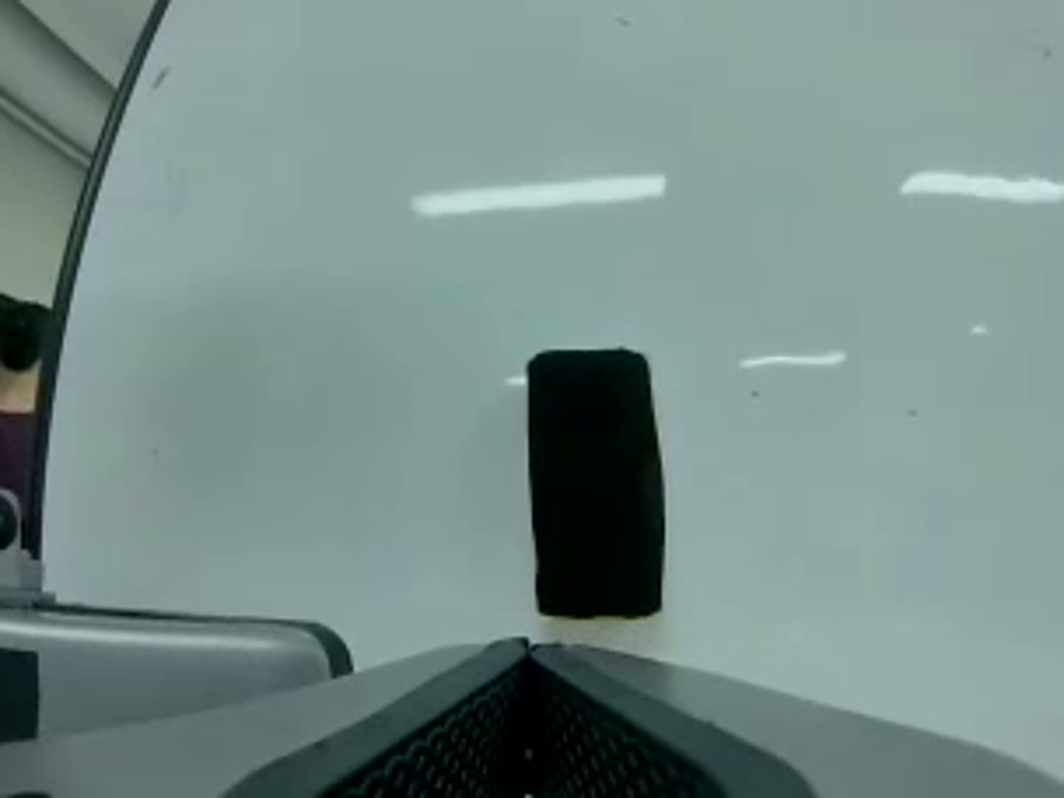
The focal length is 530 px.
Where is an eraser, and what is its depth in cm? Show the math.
Location: (596, 484)
Endpoints: (592, 350), (600, 616)
Size in pixels = √((600 - 592)² + (616 - 350)²) = 266 px
Physical size ≈ 12.7 cm
Distance = focal length · physical size / size in pixels = 530 · 12.7 / 266 = 25.3 cm
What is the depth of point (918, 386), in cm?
23.1
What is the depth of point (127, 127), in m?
0.370
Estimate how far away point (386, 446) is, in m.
0.270
